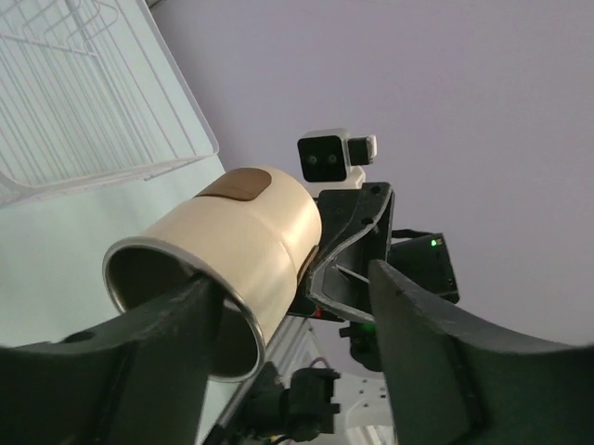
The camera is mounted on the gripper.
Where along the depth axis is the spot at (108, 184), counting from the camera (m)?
About 0.467m.
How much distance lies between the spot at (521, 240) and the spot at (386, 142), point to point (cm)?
About 31.3cm apart.
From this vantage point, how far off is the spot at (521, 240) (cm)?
Roughly 67.7cm.
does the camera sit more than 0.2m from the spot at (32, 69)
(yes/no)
yes
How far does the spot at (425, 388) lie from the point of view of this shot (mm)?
Close to 84mm.
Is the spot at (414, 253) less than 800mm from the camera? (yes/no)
yes
